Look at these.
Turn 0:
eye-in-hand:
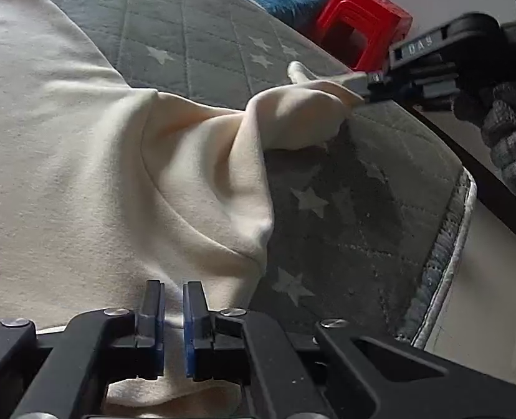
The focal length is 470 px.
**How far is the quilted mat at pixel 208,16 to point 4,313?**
36.4 cm

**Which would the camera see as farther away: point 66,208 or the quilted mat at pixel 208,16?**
the quilted mat at pixel 208,16

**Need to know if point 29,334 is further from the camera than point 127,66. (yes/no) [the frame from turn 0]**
no

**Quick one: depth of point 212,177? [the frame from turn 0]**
23.6 cm

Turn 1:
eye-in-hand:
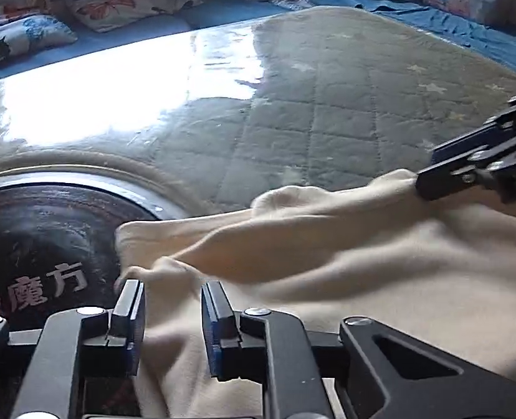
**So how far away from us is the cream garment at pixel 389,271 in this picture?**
21.5 cm

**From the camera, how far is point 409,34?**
60.0 cm

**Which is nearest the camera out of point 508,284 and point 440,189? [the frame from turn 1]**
point 508,284

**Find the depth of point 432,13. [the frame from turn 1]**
182.5 cm

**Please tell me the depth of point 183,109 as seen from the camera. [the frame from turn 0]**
25.2 cm

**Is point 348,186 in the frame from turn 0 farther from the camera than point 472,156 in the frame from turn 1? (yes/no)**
yes

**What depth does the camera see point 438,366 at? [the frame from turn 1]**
8.2 cm

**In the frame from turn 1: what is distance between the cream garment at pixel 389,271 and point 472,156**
7.7 cm

